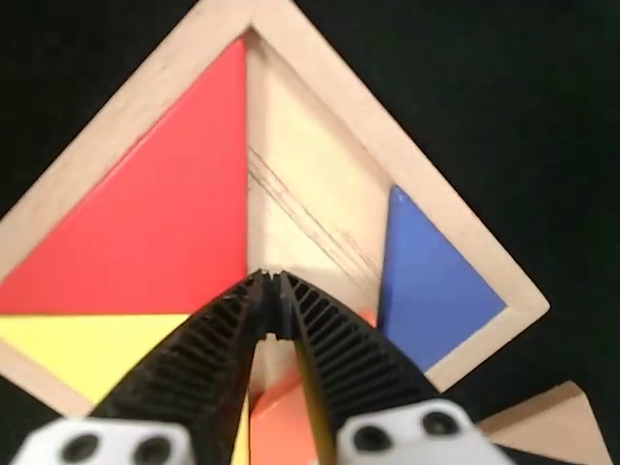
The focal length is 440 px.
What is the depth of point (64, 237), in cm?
11.6
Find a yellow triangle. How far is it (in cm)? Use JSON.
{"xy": [88, 343], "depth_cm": 12.4}
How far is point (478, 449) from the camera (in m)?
0.07
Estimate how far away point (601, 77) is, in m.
0.12
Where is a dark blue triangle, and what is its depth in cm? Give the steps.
Position in the image: (431, 281)
Opposite edges: (380, 309), (452, 244)
Size in pixels = √((452 − 380)² + (309 − 244)²) = 97 px
Actual size ≈ 2.8 cm
Distance from the camera = focal length × actual size / size in pixels = 440 × 2.8 / 97 = 12.7 cm
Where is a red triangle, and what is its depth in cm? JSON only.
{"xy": [146, 214], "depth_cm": 11.6}
